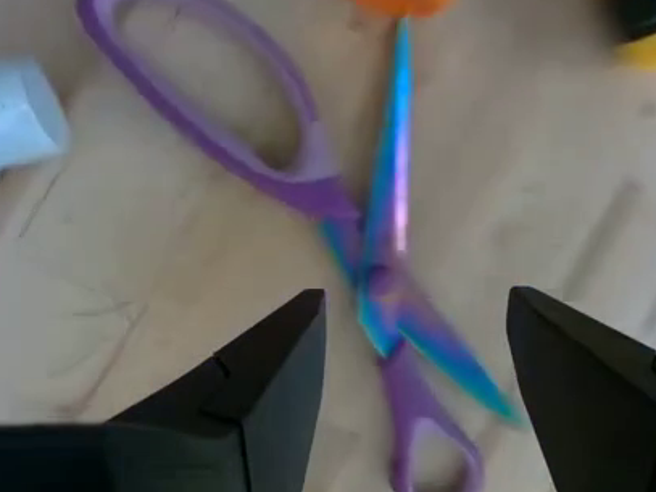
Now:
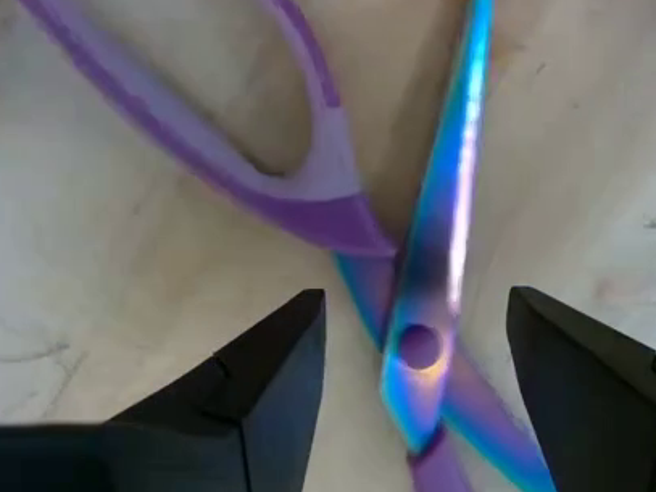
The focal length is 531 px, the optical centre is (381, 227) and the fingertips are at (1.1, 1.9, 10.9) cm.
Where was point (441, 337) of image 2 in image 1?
[395, 273]
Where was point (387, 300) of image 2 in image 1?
[356, 249]
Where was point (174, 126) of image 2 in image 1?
[210, 135]
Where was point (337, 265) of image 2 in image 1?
[320, 225]
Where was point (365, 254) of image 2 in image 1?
[339, 216]
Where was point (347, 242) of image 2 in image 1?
[327, 209]
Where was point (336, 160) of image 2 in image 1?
[318, 154]
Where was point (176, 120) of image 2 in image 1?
[211, 131]
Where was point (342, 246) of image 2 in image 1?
[324, 212]
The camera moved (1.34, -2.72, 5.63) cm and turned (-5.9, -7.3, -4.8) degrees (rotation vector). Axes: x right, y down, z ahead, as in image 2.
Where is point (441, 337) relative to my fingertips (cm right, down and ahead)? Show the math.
Match in image 1: (395, 273)
Lens distortion: small
Without the rotation = (395, 273) rotated by (5.9, 7.3, 4.8) degrees = (461, 222)
Shift in y = 222 - 337 = -115 px
Pixels from centre = 222 - 227 = -5 px
Depth = (focal length * move down - pixels from centre * move ahead) / shift = (531 * (-2.72) - (-5) * 5.63) / (-115) = (-1444.32 - (-28.15)) / (-115) = -1416.17 / (-115) = 12.3 cm
Right of the camera = (x - centre x) * depth / focal length = (441 - 381) * 12.3 / 531 = 1.4 cm
Down from the camera = (y - centre y) * depth / focal length = (337 - 227) * 12.3 / 531 = 2.5 cm
From the fingertips = (right, down, depth) - fingertips = (1.4, 2.5, 12.3) - (1.1, 1.9, 10.9) = (0.3, 0.6, 1.4) cm
Is that point where the fingertips would close? maybe
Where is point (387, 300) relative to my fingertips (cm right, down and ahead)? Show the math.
Match in image 1: (356, 249)
Lens distortion: small
Without the rotation = (356, 249) rotated by (5.9, 7.3, 4.8) degrees = (424, 195)
Shift in y = 195 - 300 = -105 px
Pixels from centre = 195 - 227 = -32 px
Depth = (focal length * move down - pixels from centre * move ahead) / shift = (531 * (-2.72) - (-32) * 5.63) / (-105) = (-1444.32 - (-180.16)) / (-105) = -1264.16 / (-105) = 12.0 cm
Right of the camera = (x - centre x) * depth / focal length = (387 - 381) * 12.0 / 531 = 0.1 cm
Down from the camera = (y - centre y) * depth / focal length = (300 - 227) * 12.0 / 531 = 1.6 cm
From the fingertips = (right, down, depth) - fingertips = (0.1, 1.6, 12.0) - (1.1, 1.9, 10.9) = (-1.0, -0.3, 1.1) cm
Is that point where the fingertips would close? maybe
